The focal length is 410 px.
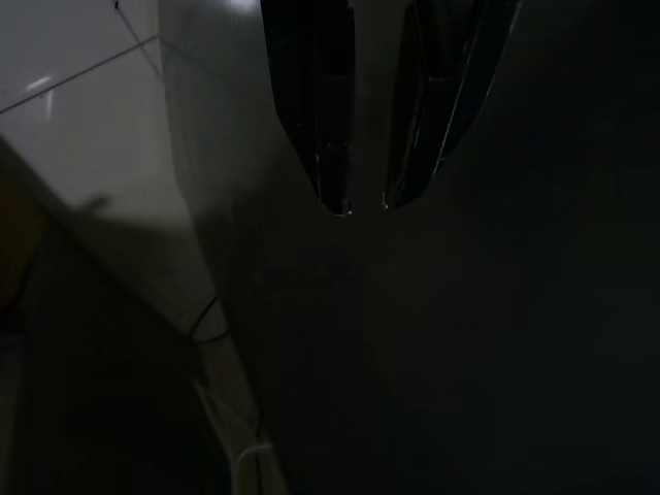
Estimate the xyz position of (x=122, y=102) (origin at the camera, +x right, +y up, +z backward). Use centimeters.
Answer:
(-36.4, 26.4, -70.1)

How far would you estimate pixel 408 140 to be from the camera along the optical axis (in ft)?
0.28

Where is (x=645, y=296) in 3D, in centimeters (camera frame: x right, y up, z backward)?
(6.6, -0.9, -8.4)

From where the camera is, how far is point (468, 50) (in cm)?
6.7

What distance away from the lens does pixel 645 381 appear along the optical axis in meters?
0.08

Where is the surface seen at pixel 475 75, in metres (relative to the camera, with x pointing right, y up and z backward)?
(0.025, 0.031, -0.070)

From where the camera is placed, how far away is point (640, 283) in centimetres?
8.4

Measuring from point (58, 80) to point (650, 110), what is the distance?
79.6cm

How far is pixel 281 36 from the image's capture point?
6.7cm

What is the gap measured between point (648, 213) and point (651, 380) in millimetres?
35

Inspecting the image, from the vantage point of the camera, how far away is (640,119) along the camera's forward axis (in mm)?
85

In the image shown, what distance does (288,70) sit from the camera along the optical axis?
7.0 cm

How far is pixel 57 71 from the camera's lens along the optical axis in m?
0.64

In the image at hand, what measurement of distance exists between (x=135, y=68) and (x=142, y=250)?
366 mm

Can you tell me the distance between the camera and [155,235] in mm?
860

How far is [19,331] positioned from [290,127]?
59.4cm

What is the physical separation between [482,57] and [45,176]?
82.9cm

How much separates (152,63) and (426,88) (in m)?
0.75
